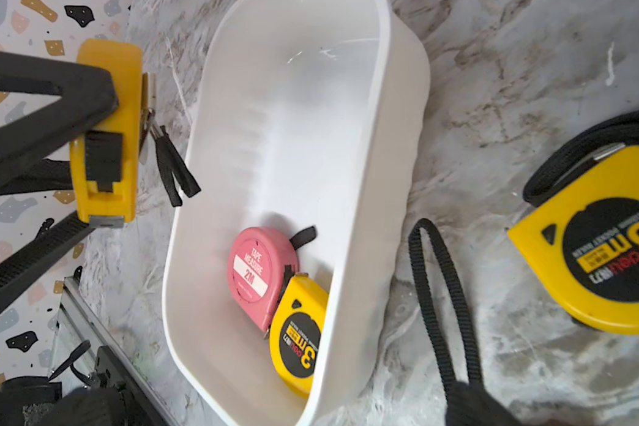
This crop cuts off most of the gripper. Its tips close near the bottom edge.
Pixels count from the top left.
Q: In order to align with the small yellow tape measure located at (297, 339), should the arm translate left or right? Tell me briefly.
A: From what I can see, right.
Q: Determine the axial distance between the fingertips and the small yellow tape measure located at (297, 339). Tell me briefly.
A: About 12.0cm, forward only.
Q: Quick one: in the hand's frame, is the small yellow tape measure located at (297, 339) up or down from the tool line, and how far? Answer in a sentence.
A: The up/down offset of the small yellow tape measure located at (297, 339) from the tool axis, in the gripper frame, is 11.0cm down.
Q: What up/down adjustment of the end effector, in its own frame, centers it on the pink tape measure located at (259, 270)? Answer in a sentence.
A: In the gripper's own frame, the vertical correction needed to align with the pink tape measure located at (259, 270) is 10.2cm down.
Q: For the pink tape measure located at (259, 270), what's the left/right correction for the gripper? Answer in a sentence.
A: That's 1.5cm to the left.
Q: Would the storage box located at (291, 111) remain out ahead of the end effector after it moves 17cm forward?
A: Yes
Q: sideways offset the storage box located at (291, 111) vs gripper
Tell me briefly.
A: Something like 0.8cm to the right.
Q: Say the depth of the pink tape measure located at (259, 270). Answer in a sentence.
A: The camera is 29.4cm from the pink tape measure located at (259, 270).
